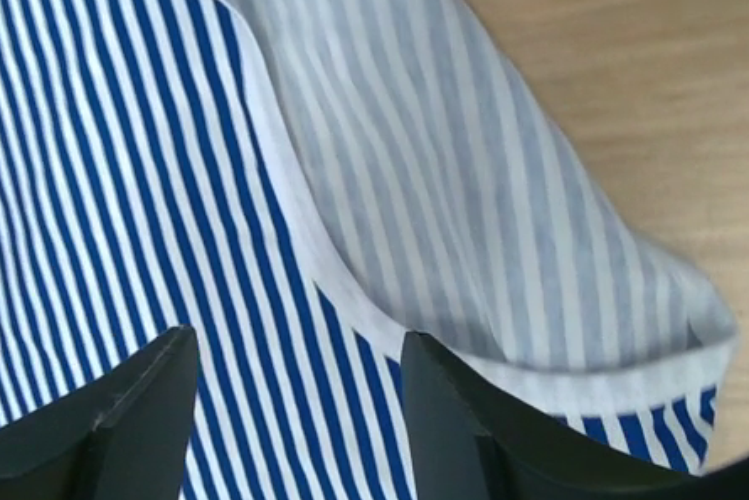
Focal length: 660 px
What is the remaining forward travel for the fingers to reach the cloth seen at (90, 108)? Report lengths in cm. 12.7
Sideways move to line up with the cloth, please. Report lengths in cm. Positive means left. 8.1
